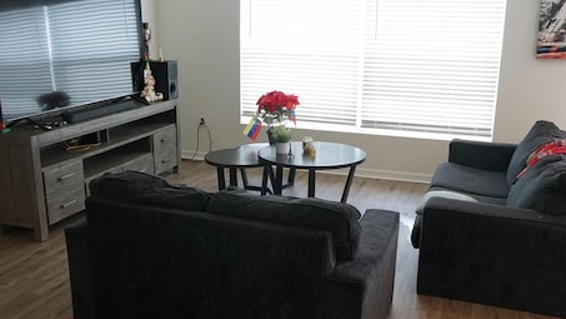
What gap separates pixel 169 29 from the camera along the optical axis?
243 inches

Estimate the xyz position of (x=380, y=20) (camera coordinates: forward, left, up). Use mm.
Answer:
(5494, -927, 1321)

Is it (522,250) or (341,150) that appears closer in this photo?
(522,250)

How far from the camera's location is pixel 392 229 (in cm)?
282

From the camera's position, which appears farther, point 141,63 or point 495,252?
point 141,63

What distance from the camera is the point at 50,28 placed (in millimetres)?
4175

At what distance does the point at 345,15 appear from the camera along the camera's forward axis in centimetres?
559

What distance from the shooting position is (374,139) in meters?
5.70

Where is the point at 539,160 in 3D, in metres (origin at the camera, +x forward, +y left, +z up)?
(3.51, -1.55, -0.01)

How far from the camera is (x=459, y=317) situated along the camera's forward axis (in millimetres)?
3083

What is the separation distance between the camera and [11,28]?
3.79 meters

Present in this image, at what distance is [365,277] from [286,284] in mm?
319

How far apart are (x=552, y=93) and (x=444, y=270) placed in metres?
2.66

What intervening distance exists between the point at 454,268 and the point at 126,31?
3.58 metres

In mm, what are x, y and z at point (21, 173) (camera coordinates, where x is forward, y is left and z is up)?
(3873, 1790, -94)

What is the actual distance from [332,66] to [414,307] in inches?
123

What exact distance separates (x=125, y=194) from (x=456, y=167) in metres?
2.84

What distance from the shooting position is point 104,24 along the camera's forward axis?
485 centimetres

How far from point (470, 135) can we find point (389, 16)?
1.36m

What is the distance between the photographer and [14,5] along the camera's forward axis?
381 centimetres

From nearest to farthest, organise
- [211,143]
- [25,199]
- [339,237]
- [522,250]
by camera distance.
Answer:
[339,237] < [522,250] < [25,199] < [211,143]

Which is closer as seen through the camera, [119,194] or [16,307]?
[119,194]

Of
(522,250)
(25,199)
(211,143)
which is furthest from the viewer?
(211,143)
